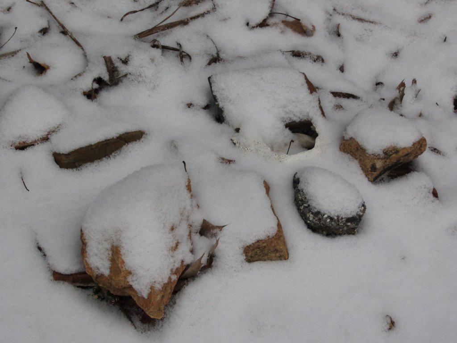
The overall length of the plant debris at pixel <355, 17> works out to 10 cm.
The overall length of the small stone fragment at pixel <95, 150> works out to 15 cm.
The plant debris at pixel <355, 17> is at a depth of 121 cm.
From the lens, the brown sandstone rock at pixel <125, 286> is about 81 cm away.
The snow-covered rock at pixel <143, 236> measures 20 cm across.
